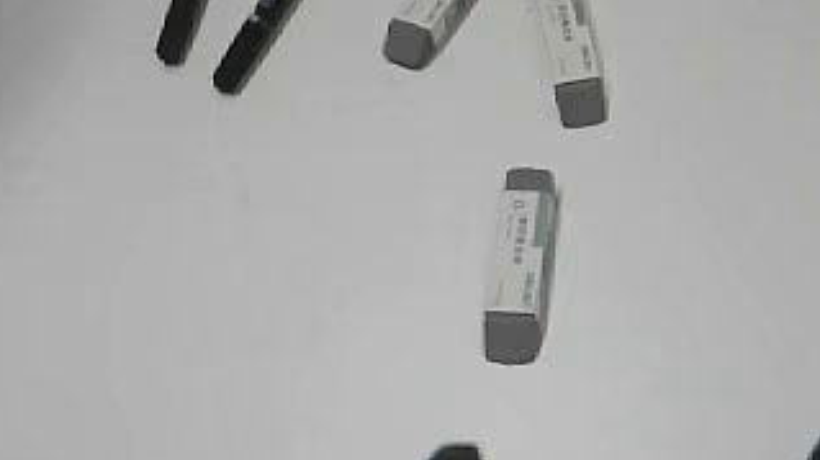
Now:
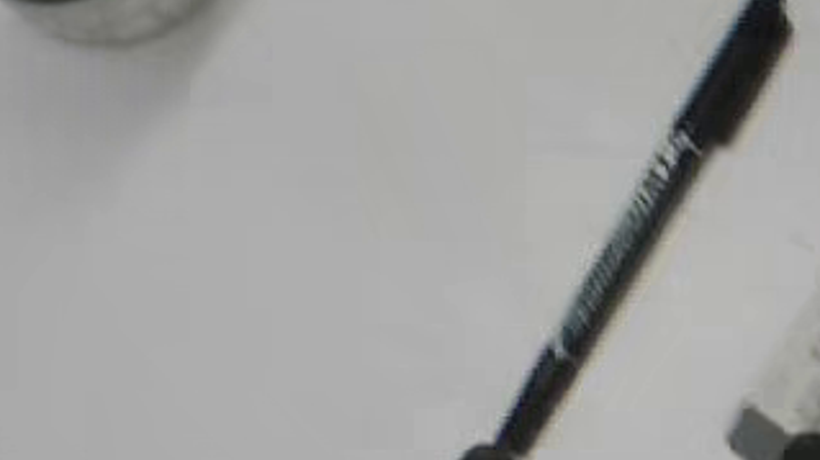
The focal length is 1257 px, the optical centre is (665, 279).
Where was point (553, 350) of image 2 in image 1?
[251, 19]
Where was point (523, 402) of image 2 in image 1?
[230, 55]
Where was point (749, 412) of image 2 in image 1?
[393, 23]
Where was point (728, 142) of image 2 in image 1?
out of view
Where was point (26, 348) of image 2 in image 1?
out of view
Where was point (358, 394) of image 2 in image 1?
[105, 83]
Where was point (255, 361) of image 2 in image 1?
[22, 80]
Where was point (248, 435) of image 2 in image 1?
[19, 122]
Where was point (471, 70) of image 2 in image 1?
out of view
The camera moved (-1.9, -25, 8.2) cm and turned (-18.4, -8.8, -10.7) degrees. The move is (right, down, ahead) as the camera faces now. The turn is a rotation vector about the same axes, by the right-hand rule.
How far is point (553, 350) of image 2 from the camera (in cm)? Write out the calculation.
Same point in image 1: (251, 19)
Lens distortion: small
Corrected for the turn = (251, 19) rotated by (18.4, 8.8, 10.7) degrees = (515, -494)
Disparity in y = -494 - 350 = -844 px
Pixels from centre = -494 - 279 = -773 px
Depth = (focal length * move down - pixels from centre * move ahead) / disparity = (1257 * (-25) - (-773) * 8.2) / (-844) = (-31425 - (-6338.6)) / (-844) = -25086.4 / (-844) = 29.7 cm
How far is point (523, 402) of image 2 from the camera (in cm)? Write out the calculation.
Same point in image 1: (230, 55)
Lens distortion: small
Corrected for the turn = (230, 55) rotated by (18.4, 8.8, 10.7) degrees = (489, -452)
Disparity in y = -452 - 402 = -854 px
Pixels from centre = -452 - 279 = -731 px
Depth = (focal length * move down - pixels from centre * move ahead) / disparity = (1257 * (-25) - (-731) * 8.2) / (-854) = (-31425 - (-5994.2)) / (-854) = -25430.8 / (-854) = 29.8 cm
